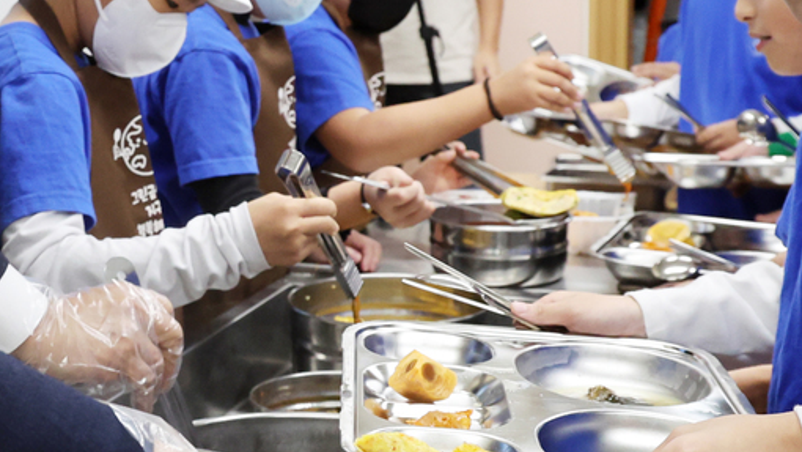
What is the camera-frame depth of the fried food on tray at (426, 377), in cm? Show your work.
Edge pixels: (396, 364), (449, 396)
Actual size parallel to the image plane ~ 5.6 cm
Size in pixels = sqrt((449 - 396)**2 + (396 - 364)**2) = 62 px
Focal length ~ 1510 px
Depth = focal length * actual size / size in pixels = 1510 * 5.6 / 62 = 136.4 cm
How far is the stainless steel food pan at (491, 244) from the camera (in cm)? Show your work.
Edge pixels: (429, 226), (566, 253)
Actual size parallel to the image plane ~ 20.0 cm
Size in pixels = sqrt((566 - 429)**2 + (253 - 226)**2) = 140 px
Depth = focal length * actual size / size in pixels = 1510 * 20.0 / 140 = 215.7 cm
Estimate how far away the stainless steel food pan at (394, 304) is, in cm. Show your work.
Edge pixels: (292, 345), (510, 318)
Actual size parallel to the image plane ~ 28.7 cm
Size in pixels = sqrt((510 - 292)**2 + (345 - 318)**2) = 220 px
Depth = focal length * actual size / size in pixels = 1510 * 28.7 / 220 = 197.0 cm
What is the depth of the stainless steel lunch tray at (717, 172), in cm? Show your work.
Edge pixels: (647, 163), (795, 167)
Actual size parallel to the image plane ~ 27.5 cm
Size in pixels = sqrt((795 - 647)**2 + (167 - 163)**2) = 148 px
Depth = focal length * actual size / size in pixels = 1510 * 27.5 / 148 = 280.6 cm
